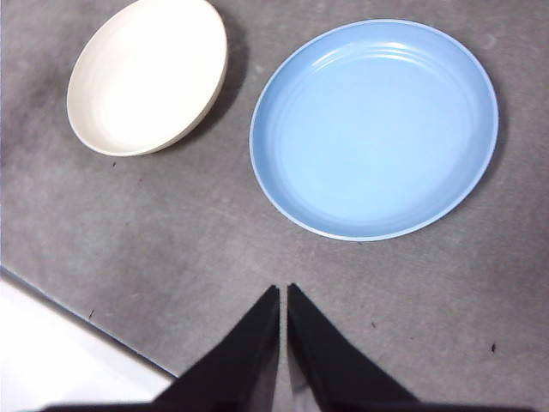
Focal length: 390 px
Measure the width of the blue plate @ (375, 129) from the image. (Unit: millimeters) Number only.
201
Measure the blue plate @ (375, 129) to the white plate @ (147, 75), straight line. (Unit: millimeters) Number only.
270
